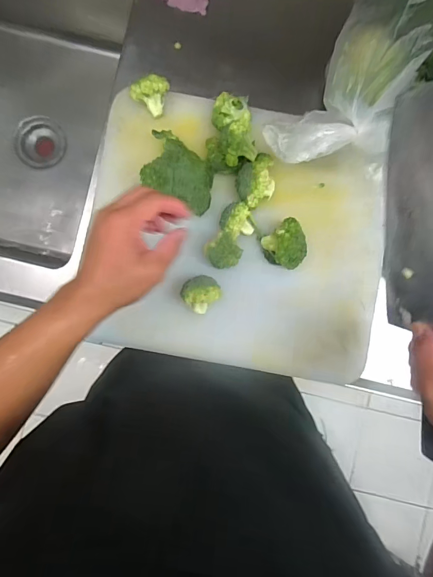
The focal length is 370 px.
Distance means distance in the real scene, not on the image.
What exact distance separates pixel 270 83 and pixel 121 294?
36.5 cm

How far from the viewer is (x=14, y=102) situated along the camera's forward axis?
844 mm

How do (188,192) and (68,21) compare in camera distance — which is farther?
(68,21)

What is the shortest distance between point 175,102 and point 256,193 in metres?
0.164

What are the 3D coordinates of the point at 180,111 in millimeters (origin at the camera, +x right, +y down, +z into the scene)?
(-47, -233, 489)

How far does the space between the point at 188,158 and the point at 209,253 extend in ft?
0.377

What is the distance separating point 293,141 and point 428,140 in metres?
0.120

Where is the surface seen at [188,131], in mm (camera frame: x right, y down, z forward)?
(-36, -208, 492)

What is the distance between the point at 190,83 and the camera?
52.0cm

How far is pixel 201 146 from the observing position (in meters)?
0.495

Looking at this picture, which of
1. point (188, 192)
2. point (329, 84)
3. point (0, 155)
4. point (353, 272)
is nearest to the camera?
point (329, 84)

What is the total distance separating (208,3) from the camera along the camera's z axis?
1.710 feet

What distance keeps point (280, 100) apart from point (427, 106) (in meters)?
0.259

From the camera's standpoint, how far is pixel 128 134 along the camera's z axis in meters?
0.487

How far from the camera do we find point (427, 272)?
31.6cm

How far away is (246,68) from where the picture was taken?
0.516m

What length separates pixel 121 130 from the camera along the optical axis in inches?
19.15

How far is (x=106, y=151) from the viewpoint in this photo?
0.491m

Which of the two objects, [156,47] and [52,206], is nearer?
[156,47]

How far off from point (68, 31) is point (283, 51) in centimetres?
78.6

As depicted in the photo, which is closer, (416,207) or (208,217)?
(416,207)

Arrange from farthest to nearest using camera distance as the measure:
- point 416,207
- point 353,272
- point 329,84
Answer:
point 353,272 > point 329,84 > point 416,207

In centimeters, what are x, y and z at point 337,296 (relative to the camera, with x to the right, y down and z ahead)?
(15.7, 1.0, 48.3)
